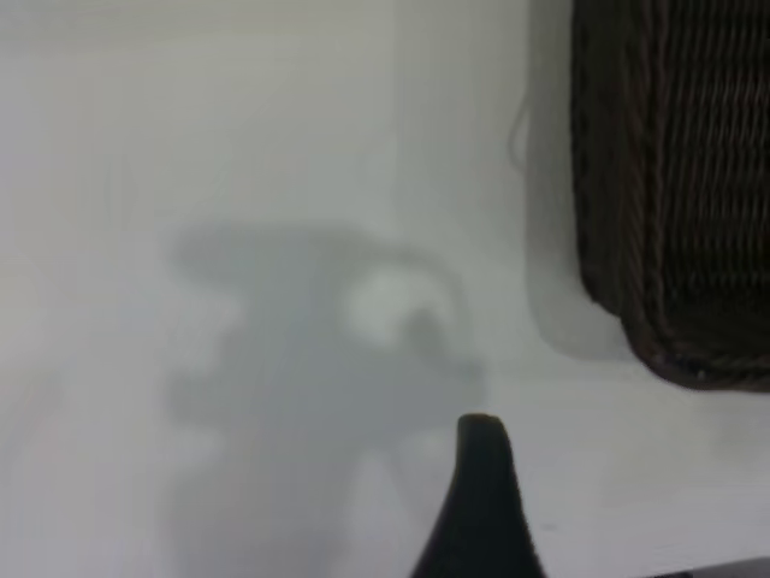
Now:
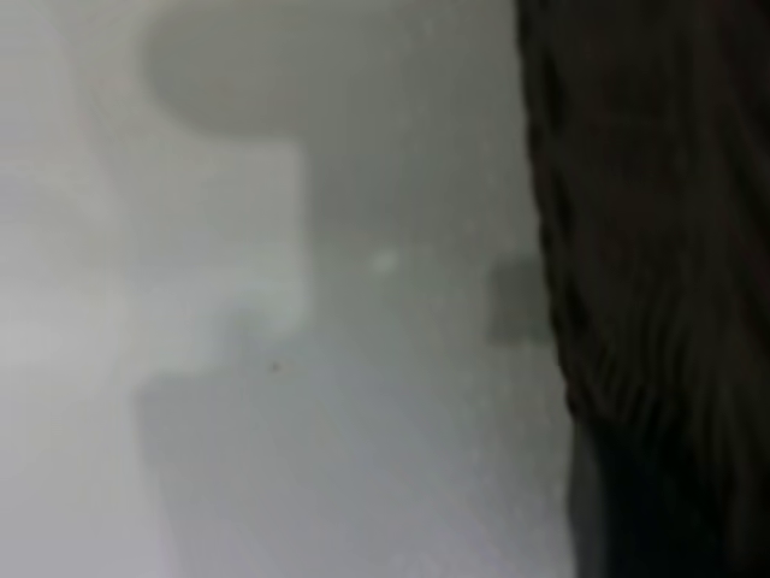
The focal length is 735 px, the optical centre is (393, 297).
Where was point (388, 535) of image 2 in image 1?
[491, 222]
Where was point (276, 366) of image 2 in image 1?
[455, 124]
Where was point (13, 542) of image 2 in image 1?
[318, 184]
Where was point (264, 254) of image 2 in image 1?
[460, 70]
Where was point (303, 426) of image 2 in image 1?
[461, 157]
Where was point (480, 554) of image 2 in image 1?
[534, 243]
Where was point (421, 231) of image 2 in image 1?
[531, 74]
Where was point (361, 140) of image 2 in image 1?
[512, 28]
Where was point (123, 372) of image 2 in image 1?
[387, 112]
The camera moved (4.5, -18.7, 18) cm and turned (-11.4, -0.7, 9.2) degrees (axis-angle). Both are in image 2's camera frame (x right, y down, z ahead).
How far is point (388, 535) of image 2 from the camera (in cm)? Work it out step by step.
In image 1: (491, 222)
Lens distortion: small
With the camera's turn undone = (491, 222) rotated by (11.4, 0.7, -9.2) degrees = (479, 53)
Parallax in y = 53 - 535 = -482 px
Pixels from centre = 53 - 297 = -244 px
Depth = (focal length * move down - pixels from centre * move ahead) / parallax = (735 * (-18.7) - (-244) * 18) / (-482) = (-13744.5 - (-4392)) / (-482) = -9352.5 / (-482) = 19.4 cm
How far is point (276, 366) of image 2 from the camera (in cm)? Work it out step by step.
In image 1: (455, 124)
Lens distortion: small
With the camera's turn undone = (455, 124) rotated by (11.4, 0.7, -9.2) degrees = (426, -49)
Parallax in y = -49 - 366 = -415 px
Pixels from centre = -49 - 297 = -346 px
Depth = (focal length * move down - pixels from centre * move ahead) / parallax = (735 * (-18.7) - (-346) * 18) / (-415) = (-13744.5 - (-6228)) / (-415) = -7516.5 / (-415) = 18.1 cm
